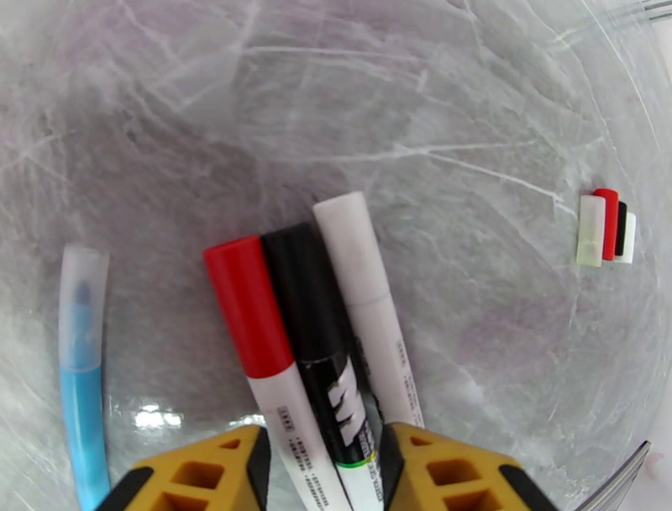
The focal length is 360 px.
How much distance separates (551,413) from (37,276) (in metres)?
0.255

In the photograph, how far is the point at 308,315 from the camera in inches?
3.81

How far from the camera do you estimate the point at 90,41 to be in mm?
78

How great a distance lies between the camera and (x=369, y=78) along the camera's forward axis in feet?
0.353

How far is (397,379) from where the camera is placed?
0.350 feet

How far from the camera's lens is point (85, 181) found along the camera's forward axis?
8.6 centimetres

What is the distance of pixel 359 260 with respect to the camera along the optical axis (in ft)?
0.328

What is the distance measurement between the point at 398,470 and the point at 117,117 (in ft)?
0.410

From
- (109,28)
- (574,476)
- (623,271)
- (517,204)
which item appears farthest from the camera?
(574,476)

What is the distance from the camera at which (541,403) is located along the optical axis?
155 mm

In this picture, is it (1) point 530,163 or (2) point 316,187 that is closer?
(2) point 316,187

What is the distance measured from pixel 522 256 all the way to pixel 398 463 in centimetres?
10.6

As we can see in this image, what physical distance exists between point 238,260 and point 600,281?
0.200 metres

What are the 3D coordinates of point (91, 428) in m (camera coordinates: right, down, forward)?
(-0.077, 0.053, 0.084)

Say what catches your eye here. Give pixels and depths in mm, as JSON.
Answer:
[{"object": "blue pen", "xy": [82, 370], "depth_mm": 82}]

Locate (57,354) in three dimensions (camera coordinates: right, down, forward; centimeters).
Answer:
(-9.1, 3.0, 8.7)

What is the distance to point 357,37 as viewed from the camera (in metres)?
0.104

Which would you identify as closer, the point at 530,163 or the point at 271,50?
the point at 271,50
